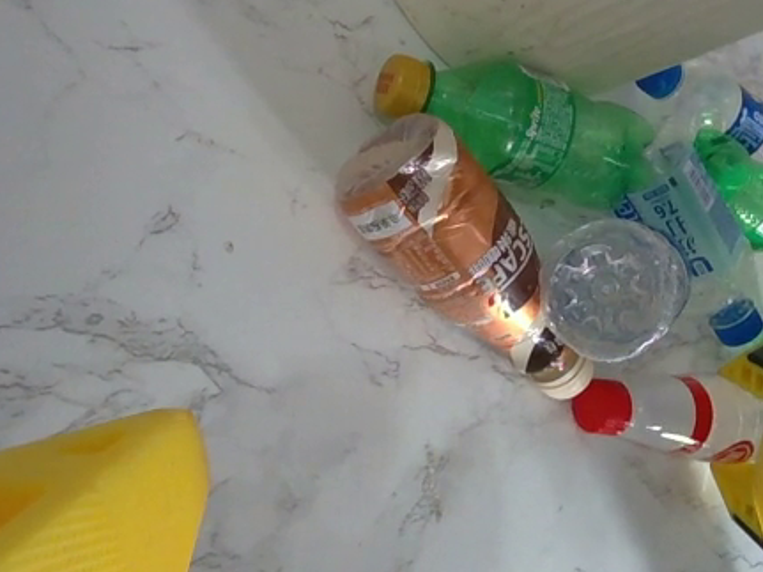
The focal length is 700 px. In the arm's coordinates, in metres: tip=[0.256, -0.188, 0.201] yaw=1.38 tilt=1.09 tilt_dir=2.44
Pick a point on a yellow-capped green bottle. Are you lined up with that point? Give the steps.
Yellow-capped green bottle: at (537, 133)
Going straight down, the gripper lands at: (89, 469)
Error right in the image ≈ 0.158 m
Error up in the image ≈ 0.162 m
Image right, in the arm's axes = (cos(yaw), sin(yaw)) = (cos(1.38), sin(1.38)) = (0.190, 0.982)
Image up, in the arm's axes = (-sin(yaw), cos(yaw)) = (-0.982, 0.190)
Move = error right × image right + error up × image up = 0.158 × (0.190, 0.982) + 0.162 × (-0.982, 0.190) = (-0.129, 0.186) m
New position = tip + move = (0.256, -0.188) + (-0.129, 0.186) = (0.127, -0.002) m
Length of the move = √((-0.129)² + 0.186²) = 0.226 m
Lined up (within 0.02 m)? 0.226 ≥ 0.02, so no
